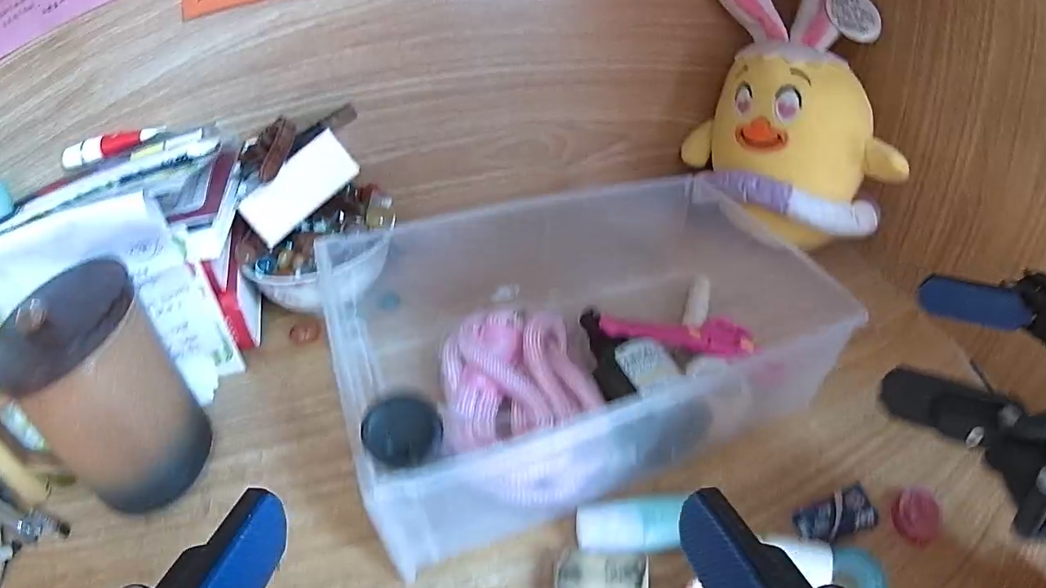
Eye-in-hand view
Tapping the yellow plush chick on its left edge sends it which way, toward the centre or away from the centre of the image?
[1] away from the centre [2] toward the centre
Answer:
1
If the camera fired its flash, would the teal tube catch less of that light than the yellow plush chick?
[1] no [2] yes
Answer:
1
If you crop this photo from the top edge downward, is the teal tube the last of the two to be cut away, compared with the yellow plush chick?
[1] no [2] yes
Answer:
2
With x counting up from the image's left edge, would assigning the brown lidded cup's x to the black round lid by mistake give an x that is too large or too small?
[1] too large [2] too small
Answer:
2
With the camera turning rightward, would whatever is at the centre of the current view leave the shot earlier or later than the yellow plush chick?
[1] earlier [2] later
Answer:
1
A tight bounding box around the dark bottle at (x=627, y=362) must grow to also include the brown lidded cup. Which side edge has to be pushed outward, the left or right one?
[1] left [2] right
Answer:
1
